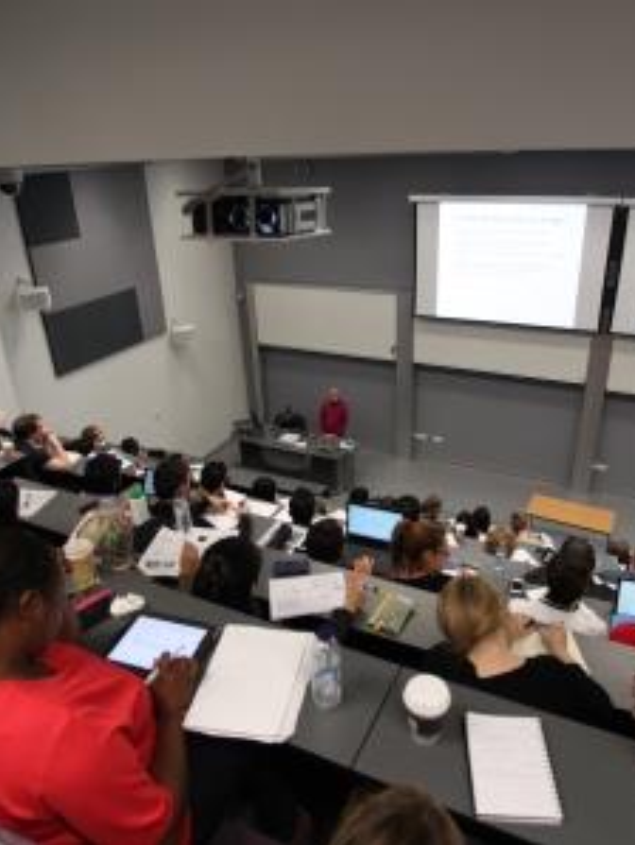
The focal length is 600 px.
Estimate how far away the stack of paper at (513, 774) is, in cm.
130.9
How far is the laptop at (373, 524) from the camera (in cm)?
420.5
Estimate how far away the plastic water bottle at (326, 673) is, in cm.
148.6
